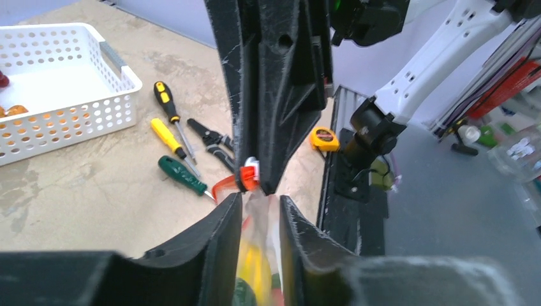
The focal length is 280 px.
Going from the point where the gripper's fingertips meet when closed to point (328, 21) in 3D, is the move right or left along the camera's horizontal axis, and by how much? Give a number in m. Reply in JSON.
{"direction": "right", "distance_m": 0.042}

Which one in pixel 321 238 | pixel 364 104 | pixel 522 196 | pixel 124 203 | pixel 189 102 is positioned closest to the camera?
pixel 321 238

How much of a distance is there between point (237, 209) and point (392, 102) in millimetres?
411

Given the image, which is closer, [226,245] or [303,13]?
[226,245]

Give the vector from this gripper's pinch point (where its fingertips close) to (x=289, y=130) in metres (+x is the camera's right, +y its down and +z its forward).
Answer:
(0.016, -0.039, 0.016)

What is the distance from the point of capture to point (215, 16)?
154 mm

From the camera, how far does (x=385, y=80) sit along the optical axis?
2.476 feet

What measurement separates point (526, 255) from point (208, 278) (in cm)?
73.5

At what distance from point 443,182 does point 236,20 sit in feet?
2.136

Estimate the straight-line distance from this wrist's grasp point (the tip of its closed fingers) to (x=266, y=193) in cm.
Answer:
0.5

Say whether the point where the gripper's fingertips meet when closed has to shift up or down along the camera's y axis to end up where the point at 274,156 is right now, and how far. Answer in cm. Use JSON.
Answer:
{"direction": "up", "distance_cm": 2.3}

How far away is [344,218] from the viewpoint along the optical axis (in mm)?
481

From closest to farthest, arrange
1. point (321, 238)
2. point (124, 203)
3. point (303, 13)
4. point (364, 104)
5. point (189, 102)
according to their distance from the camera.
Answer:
point (321, 238)
point (303, 13)
point (124, 203)
point (364, 104)
point (189, 102)

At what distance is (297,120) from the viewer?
0.183m

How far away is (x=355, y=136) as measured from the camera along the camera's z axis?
537mm

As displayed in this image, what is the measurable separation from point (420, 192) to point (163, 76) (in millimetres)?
607

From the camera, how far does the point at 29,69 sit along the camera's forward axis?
479 mm

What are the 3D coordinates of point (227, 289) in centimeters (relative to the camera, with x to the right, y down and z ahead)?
(-1.8, 5.1, 10.3)

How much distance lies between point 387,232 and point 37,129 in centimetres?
56.0

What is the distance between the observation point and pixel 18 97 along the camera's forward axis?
0.446 meters

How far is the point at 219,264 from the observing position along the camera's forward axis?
0.284 ft

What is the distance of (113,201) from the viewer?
0.384 meters

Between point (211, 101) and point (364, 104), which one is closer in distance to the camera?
point (364, 104)

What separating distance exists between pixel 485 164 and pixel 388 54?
0.403 m

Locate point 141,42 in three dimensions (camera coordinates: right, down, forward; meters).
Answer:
(-0.317, -0.268, 0.656)

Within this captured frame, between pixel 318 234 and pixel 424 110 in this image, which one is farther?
pixel 424 110

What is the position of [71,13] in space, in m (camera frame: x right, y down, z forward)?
(-0.480, -0.334, 0.646)
